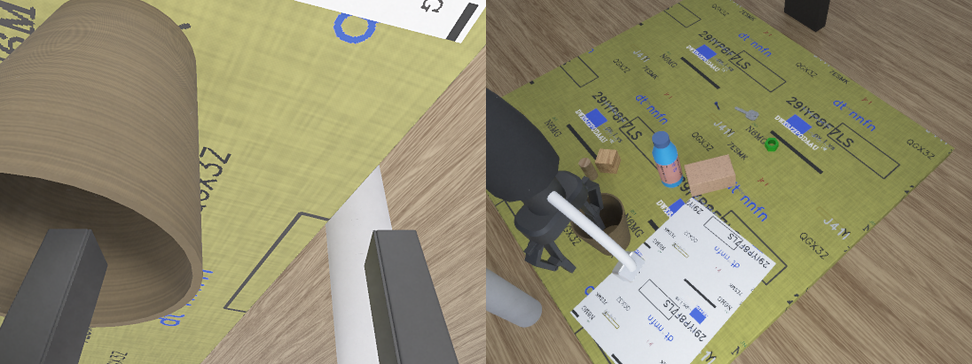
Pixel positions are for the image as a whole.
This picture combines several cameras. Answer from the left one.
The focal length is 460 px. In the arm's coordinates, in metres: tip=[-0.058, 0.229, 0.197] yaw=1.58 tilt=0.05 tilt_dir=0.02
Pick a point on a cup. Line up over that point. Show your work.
Cup: pixel (108, 139)
Spot straight below the gripper: (250, 20)
Offset right in the image ≈ -0.032 m
Offset up in the image ≈ 0.015 m (measured in the arm's xy plane; from this camera angle, the point appears below the landing spot)
Image right, in the arm's axes = (cos(yaw), sin(yaw)) = (cos(1.58), sin(1.58)) = (-0.009, 1.000)
Image up, in the arm's axes = (-sin(yaw), cos(yaw)) = (-1.000, -0.009)
Move = offset right × image right + offset up × image up = -0.032 × (-0.009, 1.000) + 0.015 × (-1.000, -0.009) = (-0.015, -0.032) m
Goal = tip + move = (-0.058, 0.229) + (-0.015, -0.032) = (-0.073, 0.197) m
Distance to move = √((-0.015)² + (-0.032)²) = 0.035 m
Lined up to begin with (within 0.02 m)? 0.035 ≥ 0.02, so no
